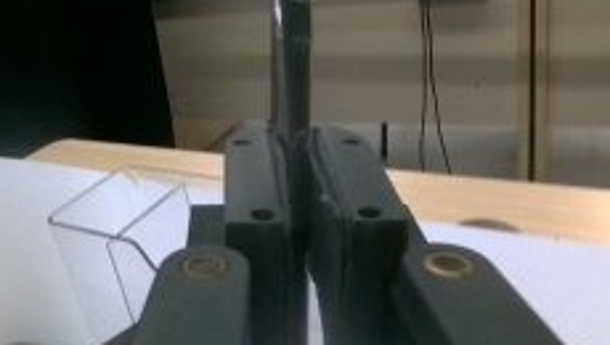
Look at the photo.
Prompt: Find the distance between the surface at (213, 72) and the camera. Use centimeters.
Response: 181.9 cm

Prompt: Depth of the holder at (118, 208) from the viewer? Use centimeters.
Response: 30.8 cm

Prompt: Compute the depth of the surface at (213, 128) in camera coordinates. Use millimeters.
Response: 2256 mm

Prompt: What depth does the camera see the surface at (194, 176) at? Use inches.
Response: 22.4 in

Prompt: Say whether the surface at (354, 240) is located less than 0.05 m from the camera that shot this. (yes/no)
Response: no

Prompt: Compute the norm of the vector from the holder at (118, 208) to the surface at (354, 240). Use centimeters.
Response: 25.6 cm

